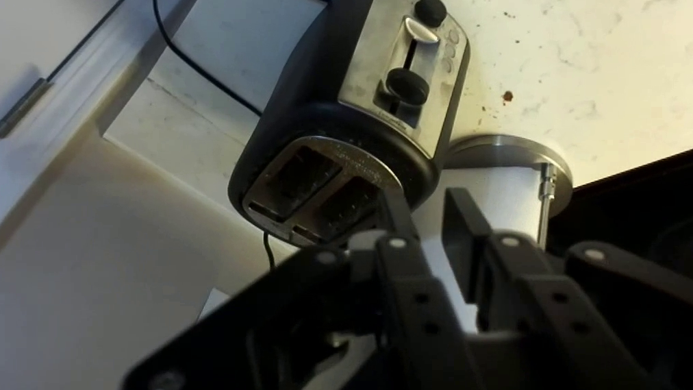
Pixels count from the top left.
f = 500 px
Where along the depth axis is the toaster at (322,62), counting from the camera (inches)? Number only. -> 16.2
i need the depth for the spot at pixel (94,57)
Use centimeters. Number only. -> 67.4
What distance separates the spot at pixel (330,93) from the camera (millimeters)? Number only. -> 383
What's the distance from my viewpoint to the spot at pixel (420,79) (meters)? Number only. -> 0.393
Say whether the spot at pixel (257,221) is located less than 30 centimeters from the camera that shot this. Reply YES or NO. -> NO.
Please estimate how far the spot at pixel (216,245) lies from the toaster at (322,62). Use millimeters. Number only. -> 380
